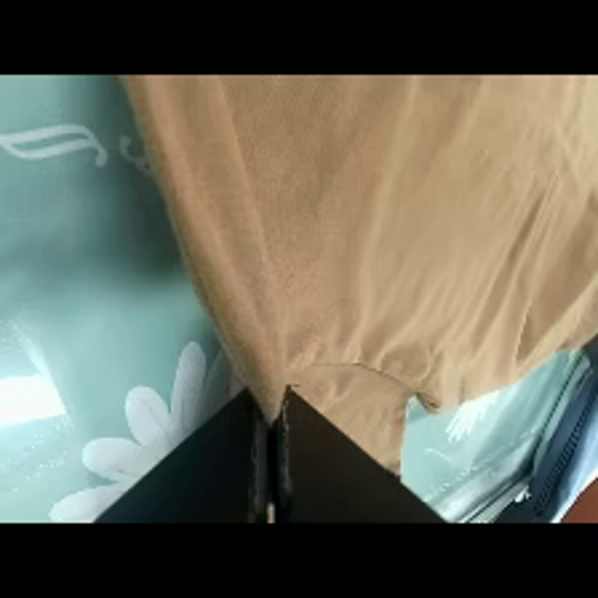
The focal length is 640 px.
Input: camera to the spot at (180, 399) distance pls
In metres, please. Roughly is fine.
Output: 0.21 m
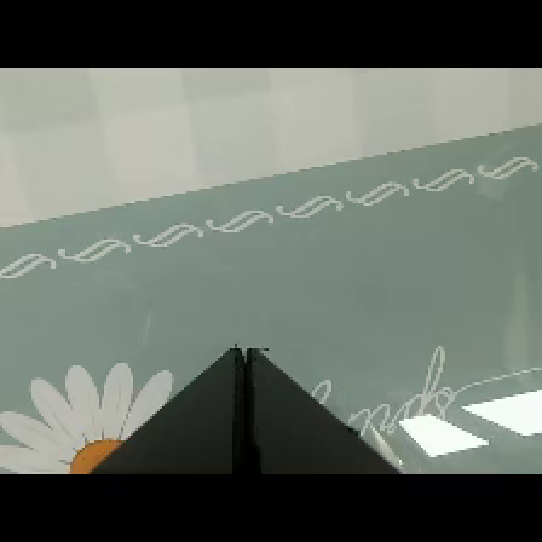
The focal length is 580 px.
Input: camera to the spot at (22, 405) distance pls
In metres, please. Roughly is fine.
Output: 0.28 m
